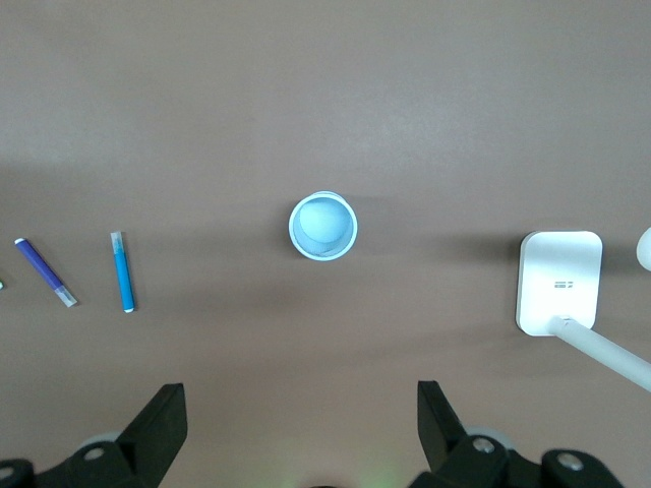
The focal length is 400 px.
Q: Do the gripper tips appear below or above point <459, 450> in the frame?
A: Above
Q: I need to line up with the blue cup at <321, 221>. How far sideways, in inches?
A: Right by 0.2 inches
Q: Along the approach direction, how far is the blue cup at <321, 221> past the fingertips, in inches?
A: 17.5 inches
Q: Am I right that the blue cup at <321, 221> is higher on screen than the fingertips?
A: Yes
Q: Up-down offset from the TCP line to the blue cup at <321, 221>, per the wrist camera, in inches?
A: Up by 1.8 inches
